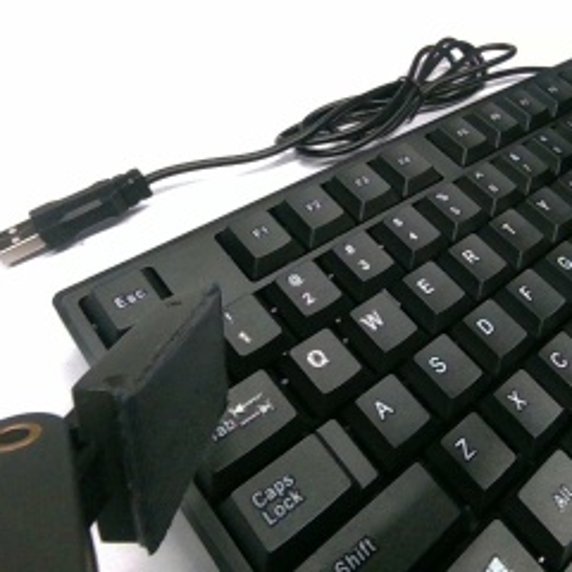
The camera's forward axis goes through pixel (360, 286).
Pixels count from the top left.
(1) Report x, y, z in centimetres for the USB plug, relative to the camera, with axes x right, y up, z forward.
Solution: (-8.8, 2.1, 15.2)
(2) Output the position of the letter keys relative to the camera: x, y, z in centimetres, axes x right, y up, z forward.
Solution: (1.3, -3.1, 12.0)
